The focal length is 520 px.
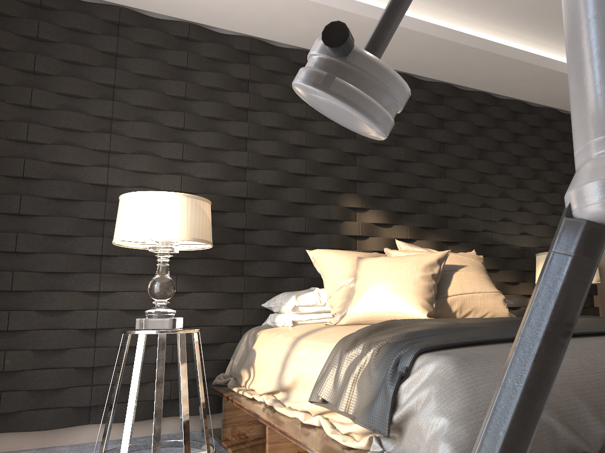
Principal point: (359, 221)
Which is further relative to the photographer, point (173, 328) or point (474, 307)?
point (474, 307)

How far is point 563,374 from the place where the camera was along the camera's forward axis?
56.5 inches

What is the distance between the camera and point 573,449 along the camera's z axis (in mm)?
1328

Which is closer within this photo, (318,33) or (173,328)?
(173,328)

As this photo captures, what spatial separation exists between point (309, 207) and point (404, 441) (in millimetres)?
2231

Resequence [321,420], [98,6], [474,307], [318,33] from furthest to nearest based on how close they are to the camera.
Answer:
[318,33]
[98,6]
[474,307]
[321,420]

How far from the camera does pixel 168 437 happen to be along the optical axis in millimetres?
2874

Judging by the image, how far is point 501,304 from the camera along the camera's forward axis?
2721 mm

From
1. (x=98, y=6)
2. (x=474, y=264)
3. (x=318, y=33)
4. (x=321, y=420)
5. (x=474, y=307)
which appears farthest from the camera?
(x=318, y=33)

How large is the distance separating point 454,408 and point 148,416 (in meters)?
2.20

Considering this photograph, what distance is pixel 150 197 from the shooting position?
2390 millimetres

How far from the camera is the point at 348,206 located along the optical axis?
11.9 ft

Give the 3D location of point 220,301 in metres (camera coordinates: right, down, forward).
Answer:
(-0.83, 0.48, 3.12)

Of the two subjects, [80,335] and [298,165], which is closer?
[80,335]

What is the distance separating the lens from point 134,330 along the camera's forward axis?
94.0 inches

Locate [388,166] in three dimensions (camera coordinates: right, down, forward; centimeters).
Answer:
(21, -41, 382)

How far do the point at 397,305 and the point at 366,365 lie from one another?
0.76 metres

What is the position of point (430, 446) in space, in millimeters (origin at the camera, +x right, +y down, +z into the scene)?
(170, 542, 1251)

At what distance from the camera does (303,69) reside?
0.97ft

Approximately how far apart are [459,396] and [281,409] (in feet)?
3.57

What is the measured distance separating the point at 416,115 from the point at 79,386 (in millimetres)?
2864

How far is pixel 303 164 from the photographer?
3506mm

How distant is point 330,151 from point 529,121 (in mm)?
2009
